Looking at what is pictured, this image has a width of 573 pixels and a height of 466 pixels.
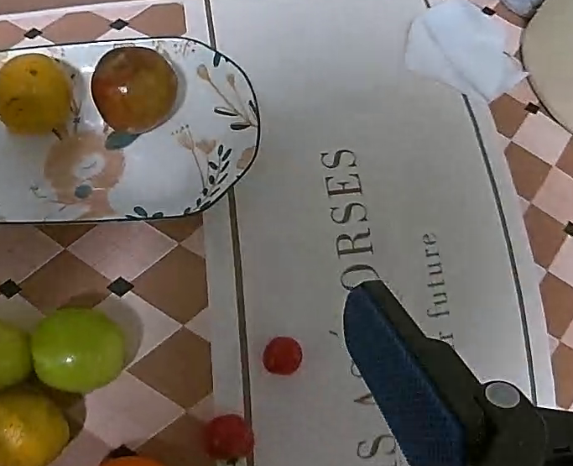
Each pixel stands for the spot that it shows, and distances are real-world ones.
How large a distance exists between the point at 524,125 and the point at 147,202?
35.3 centimetres

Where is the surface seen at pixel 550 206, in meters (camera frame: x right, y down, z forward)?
(0.246, -0.012, 0.433)

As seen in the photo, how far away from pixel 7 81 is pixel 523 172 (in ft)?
1.44

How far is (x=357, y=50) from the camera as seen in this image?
455 millimetres

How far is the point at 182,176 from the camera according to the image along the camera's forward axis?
38.1 centimetres

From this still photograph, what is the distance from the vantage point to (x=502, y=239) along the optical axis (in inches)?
16.36

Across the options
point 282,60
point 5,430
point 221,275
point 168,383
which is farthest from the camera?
point 282,60

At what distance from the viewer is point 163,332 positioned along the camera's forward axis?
1.157ft

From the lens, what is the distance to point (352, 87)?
1.443 ft

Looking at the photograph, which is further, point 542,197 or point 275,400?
point 542,197

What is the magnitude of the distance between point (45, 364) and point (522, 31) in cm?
54.2

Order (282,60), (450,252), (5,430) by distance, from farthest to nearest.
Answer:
(282,60), (450,252), (5,430)

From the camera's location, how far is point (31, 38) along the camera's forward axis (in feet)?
1.35

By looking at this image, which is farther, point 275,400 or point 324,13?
point 324,13

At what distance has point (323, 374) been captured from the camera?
1.185 feet

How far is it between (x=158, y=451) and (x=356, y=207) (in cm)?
22.9

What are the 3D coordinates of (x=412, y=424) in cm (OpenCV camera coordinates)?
(2.5, 3.5, 9.0)

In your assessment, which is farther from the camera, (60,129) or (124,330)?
(60,129)

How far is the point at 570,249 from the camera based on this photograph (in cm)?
42.2

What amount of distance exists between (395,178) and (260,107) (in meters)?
0.13

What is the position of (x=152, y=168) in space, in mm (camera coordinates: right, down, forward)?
(-101, -49, 381)

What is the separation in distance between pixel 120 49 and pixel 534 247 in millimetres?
378

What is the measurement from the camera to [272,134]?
414 mm
